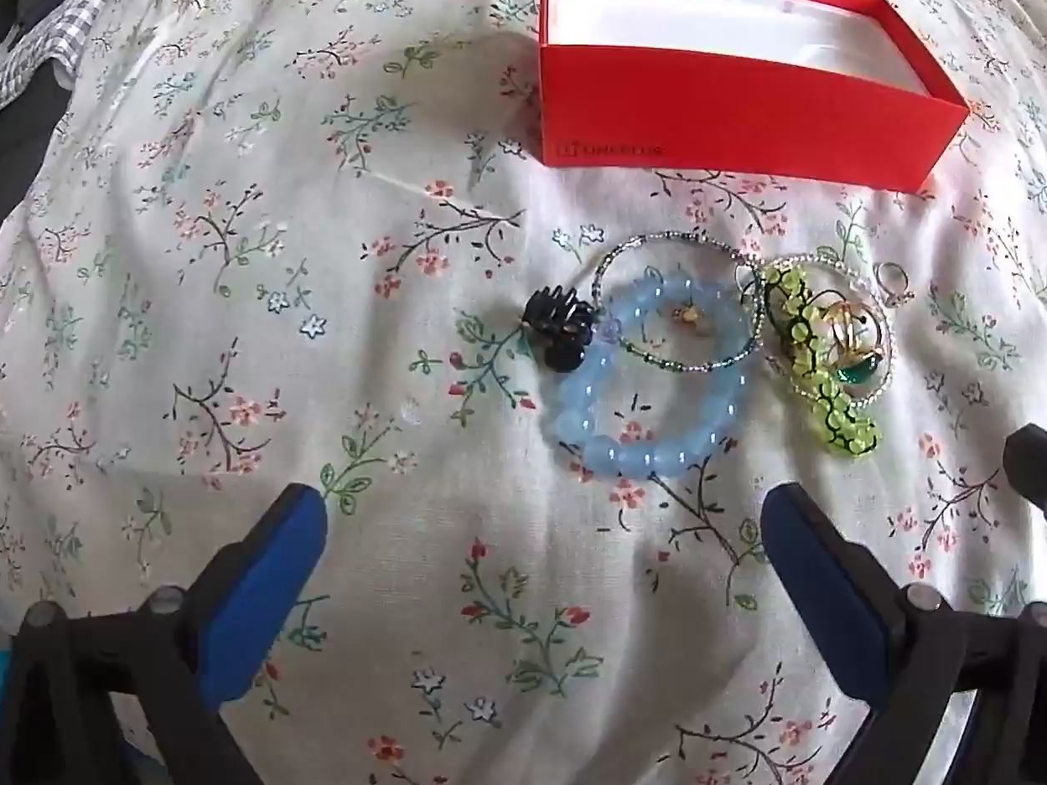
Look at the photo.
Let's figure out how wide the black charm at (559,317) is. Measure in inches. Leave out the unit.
0.7
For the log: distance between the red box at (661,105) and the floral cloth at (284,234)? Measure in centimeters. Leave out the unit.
15.4
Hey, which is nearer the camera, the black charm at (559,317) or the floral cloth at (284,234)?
black charm
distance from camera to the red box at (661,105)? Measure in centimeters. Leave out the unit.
16.6
